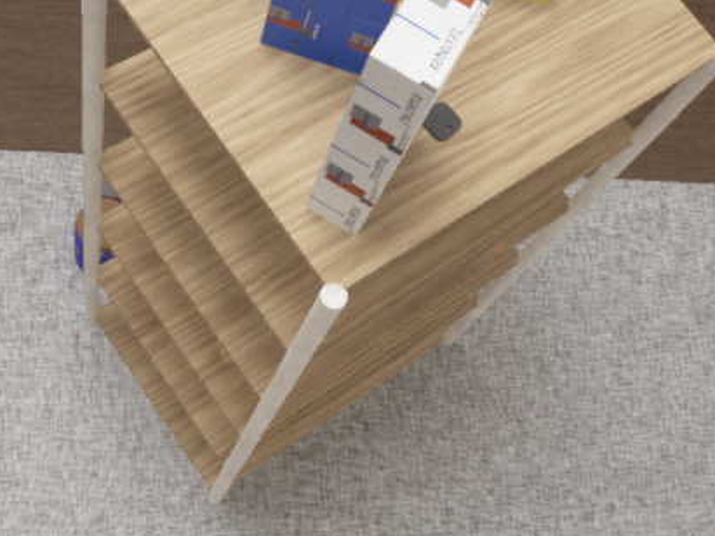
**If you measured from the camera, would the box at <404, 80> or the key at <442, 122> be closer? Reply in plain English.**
From the camera's viewpoint, the closer of the box at <404, 80> and the key at <442, 122> is the box.

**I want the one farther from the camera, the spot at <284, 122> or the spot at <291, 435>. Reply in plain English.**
Ranking the spot at <284, 122> and the spot at <291, 435> by depth, the farther comes out as the spot at <291, 435>.

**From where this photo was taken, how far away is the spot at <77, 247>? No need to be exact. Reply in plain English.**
The spot at <77, 247> sits 128 centimeters from the camera.

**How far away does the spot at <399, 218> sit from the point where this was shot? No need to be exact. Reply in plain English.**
In this image, the depth of the spot at <399, 218> is roughly 69 centimeters.

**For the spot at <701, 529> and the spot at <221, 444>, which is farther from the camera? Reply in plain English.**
Depth comparison of the spot at <701, 529> and the spot at <221, 444>: the farther is the spot at <701, 529>.

